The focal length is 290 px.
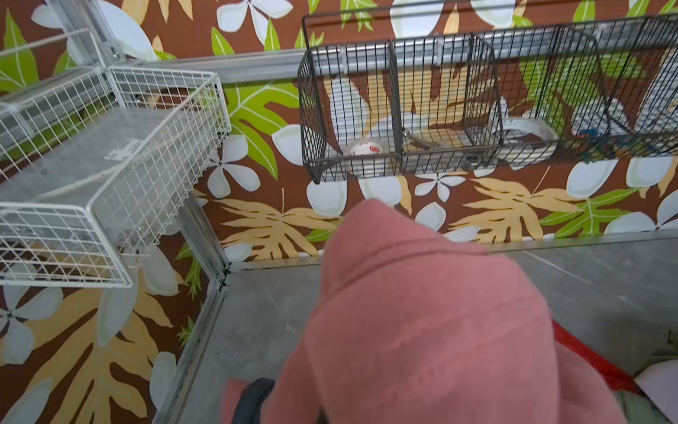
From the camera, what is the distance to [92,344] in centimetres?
42.1

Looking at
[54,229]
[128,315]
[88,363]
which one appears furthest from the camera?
[128,315]

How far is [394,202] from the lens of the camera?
0.579 meters

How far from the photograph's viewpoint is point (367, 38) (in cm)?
39.1

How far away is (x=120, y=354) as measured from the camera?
46.2 cm

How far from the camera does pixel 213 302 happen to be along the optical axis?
0.649 m

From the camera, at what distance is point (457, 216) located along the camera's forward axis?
0.594 metres

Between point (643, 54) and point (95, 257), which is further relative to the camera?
point (643, 54)

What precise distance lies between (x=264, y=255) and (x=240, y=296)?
107mm

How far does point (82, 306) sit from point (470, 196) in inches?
24.47

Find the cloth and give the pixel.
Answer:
(422, 339)

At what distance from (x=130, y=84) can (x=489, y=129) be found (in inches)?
19.84

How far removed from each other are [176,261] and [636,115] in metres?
0.851

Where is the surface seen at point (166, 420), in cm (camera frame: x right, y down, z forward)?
(-27.2, 30.9, 51.6)

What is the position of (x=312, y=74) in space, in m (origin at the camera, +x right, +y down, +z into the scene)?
(-0.035, -0.179, 0.396)

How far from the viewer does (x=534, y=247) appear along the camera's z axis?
23.30 inches

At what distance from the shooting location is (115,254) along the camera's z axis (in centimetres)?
23.5

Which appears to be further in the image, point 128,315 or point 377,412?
point 128,315
